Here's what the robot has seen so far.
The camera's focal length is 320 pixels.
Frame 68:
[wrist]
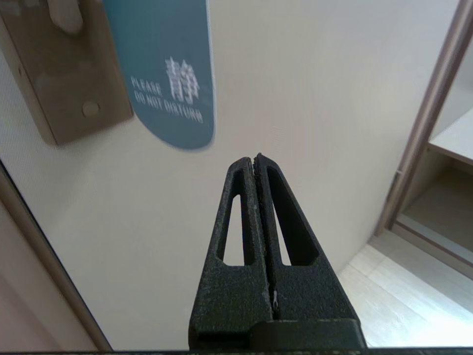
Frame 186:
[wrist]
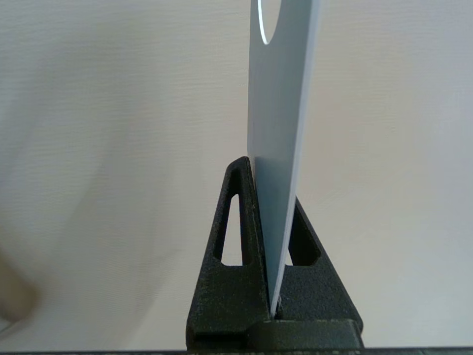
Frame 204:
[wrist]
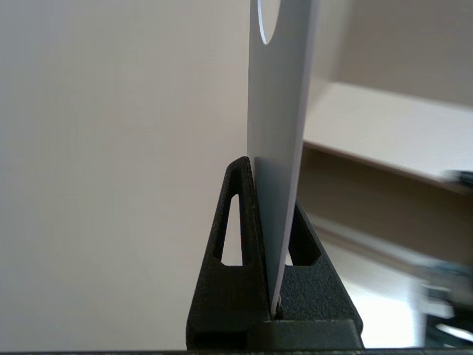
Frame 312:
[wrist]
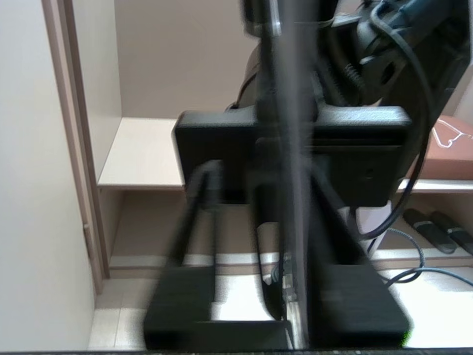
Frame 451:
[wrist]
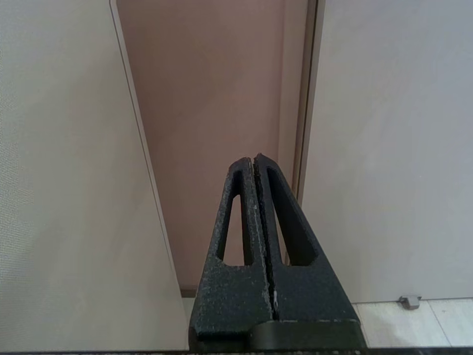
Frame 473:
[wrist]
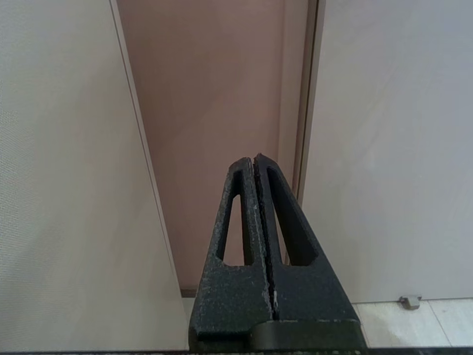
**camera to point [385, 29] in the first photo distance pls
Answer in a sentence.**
The range from the camera to point [385, 29] in the first photo is 23.6 inches.

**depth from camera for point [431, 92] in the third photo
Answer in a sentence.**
From the lens, point [431, 92] in the third photo is about 47.8 inches away.

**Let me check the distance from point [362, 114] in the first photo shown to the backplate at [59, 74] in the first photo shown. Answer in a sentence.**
The distance separating point [362, 114] in the first photo shown and the backplate at [59, 74] in the first photo shown is roughly 24.0 inches.

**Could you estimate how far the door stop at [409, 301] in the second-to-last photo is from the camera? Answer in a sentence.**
In camera coordinates, the door stop at [409, 301] in the second-to-last photo has a depth of 33.4 inches.

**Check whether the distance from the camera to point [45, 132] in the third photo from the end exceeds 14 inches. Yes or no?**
yes

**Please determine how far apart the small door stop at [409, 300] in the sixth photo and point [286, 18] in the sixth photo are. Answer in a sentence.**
The small door stop at [409, 300] in the sixth photo and point [286, 18] in the sixth photo are 30.1 inches apart.

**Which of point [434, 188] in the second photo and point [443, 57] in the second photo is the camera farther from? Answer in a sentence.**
Of point [434, 188] in the second photo and point [443, 57] in the second photo, the camera is farther from point [434, 188] in the second photo.

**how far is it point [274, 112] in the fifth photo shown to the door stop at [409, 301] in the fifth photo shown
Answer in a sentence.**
The estimated distance from the door stop at [409, 301] in the fifth photo shown to point [274, 112] in the fifth photo shown is 25.0 inches.

